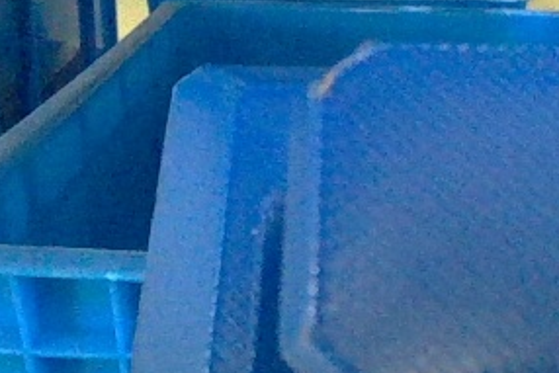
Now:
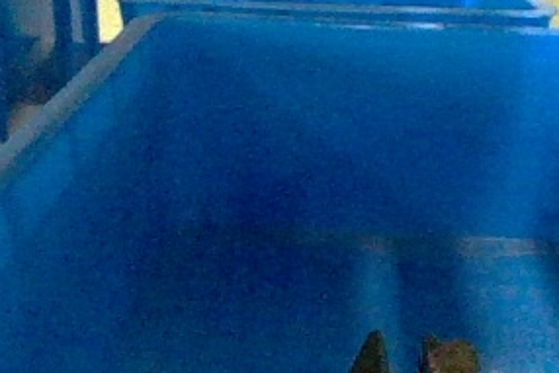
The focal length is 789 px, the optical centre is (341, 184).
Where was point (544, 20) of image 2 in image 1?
[520, 4]
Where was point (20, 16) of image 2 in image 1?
[51, 17]
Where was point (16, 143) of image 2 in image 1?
[80, 81]
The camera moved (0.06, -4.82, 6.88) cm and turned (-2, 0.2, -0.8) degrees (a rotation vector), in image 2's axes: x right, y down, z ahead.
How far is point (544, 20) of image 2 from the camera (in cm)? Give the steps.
Same point in image 1: (520, 4)
Lens distortion: small
Corrected for the turn = (520, 4) rotated by (2, -0.2, 0.8) degrees = (521, -23)
Parallax in y = -23 − 20 = -43 px
Pixels from centre = -23 − 184 = -207 px
Depth = (focal length × move down − pixels from centre × move ahead) / parallax = (789 × (-4.82) − (-207) × 6.88) / (-43) = (-3802.98 − (-1424.16)) / (-43) = -2378.82 / (-43) = 55.3 cm
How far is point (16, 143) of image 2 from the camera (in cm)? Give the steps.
Same point in image 1: (80, 81)
Lens distortion: small
Corrected for the turn = (80, 81) rotated by (2, -0.2, 0.8) degrees = (77, 49)
Parallax in y = 49 − 143 = -94 px
Pixels from centre = 49 − 184 = -135 px
Depth = (focal length × move down − pixels from centre × move ahead) / parallax = (789 × (-4.82) − (-135) × 6.88) / (-94) = (-3802.98 − (-928.8)) / (-94) = -2874.18 / (-94) = 30.6 cm
